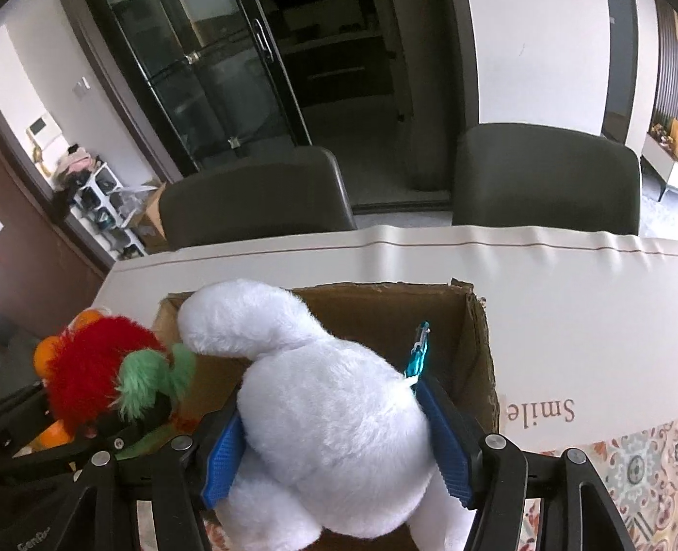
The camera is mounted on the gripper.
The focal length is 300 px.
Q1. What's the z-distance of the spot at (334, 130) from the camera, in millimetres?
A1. Around 2329 mm.

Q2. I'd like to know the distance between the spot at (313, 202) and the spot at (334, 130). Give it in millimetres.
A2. It's about 2203 mm.

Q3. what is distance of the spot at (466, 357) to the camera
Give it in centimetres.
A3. 17.6 cm from the camera.

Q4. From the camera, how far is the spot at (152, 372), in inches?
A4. Roughly 4.2 in from the viewpoint.

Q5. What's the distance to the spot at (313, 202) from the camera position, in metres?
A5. Looks like 0.435 m.

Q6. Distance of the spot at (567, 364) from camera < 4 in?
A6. no

